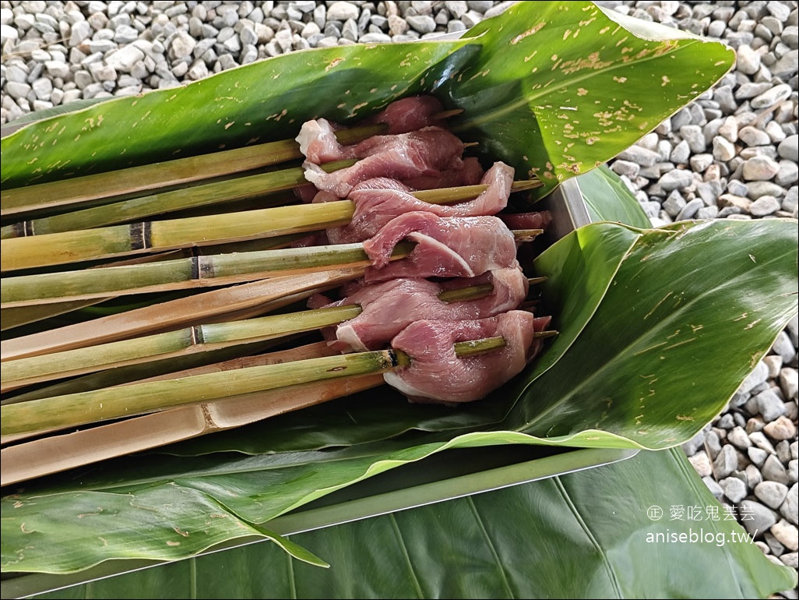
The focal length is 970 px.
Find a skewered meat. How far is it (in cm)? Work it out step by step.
Position in the image: (419, 302)
Opposite edges: (326, 336), (526, 283)
Apparent size = sqrt((526 - 326)^2 + (336 - 283)^2) = 207 px
True size: about 11.0 cm
Depth = focal length * true size / apparent size = 970 * 11.0 / 207 = 51.5 cm
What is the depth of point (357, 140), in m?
0.56
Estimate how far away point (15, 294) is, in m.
0.48
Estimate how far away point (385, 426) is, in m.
0.52
